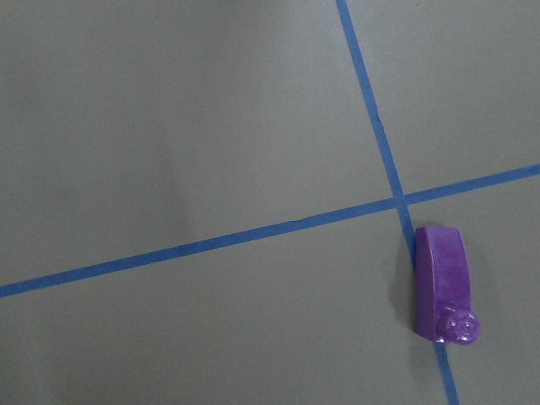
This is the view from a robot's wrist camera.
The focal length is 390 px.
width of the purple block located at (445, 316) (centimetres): 4
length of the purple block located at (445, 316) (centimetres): 9
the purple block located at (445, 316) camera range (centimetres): 31
